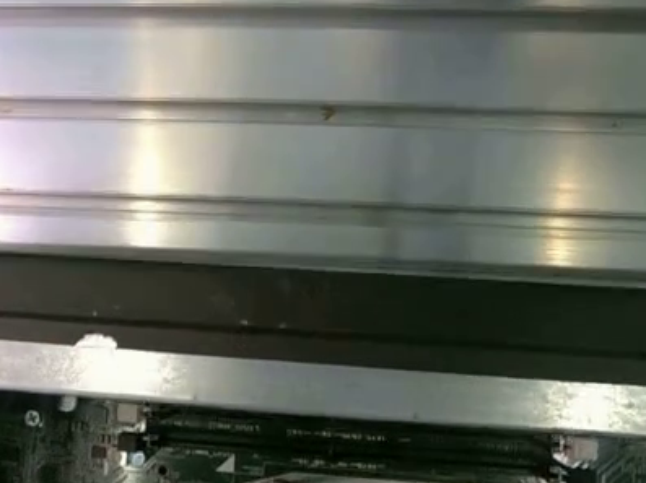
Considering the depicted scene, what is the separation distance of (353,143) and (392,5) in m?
0.06

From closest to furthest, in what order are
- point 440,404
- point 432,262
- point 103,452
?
1. point 440,404
2. point 103,452
3. point 432,262

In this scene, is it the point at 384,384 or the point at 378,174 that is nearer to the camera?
the point at 384,384

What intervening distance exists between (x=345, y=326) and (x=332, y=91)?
0.652 ft

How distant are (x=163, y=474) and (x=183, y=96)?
150 mm

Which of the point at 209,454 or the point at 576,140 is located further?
the point at 576,140

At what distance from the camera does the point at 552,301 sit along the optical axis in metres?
0.08

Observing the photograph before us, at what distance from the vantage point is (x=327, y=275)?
0.08 metres

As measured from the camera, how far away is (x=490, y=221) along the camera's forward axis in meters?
0.26

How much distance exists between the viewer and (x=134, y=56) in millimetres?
266

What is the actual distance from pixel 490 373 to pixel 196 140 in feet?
0.67

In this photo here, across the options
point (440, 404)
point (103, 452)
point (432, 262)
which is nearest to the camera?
point (440, 404)

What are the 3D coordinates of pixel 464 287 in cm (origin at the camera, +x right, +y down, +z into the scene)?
(1.8, 0.6, 8.4)

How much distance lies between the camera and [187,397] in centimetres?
8.2

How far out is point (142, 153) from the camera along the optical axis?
264 millimetres

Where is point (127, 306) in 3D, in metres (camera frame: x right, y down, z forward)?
(-0.026, 0.009, 0.083)

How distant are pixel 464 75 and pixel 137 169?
0.14 meters

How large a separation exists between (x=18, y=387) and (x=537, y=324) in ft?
0.22

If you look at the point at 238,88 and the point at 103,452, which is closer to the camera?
the point at 103,452

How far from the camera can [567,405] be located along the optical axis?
0.273 ft

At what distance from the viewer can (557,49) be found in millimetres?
273

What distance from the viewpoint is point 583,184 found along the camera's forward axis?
26.7 centimetres

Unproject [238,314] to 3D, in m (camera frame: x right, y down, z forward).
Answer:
(-0.011, 0.010, 0.083)
